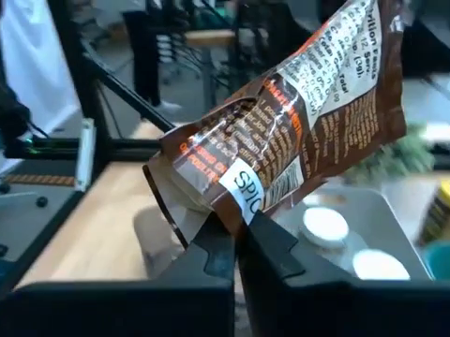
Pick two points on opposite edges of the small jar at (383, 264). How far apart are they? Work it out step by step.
Actual size ≈ 4.5 cm
Edges: (352, 263), (402, 265)
Size in pixels = √((402 - 352)² + (265 - 263)²) = 50 px
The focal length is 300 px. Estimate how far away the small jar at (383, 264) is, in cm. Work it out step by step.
Distance from the camera = focal length · actual size / size in pixels = 300 · 4.5 / 50 = 27.0 cm
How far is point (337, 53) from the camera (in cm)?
11.1
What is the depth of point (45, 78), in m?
2.554
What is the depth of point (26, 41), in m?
2.331
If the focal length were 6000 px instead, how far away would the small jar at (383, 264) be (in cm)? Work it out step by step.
Distance from the camera = focal length · actual size / size in pixels = 6000 · 4.5 / 50 = 540.0 cm
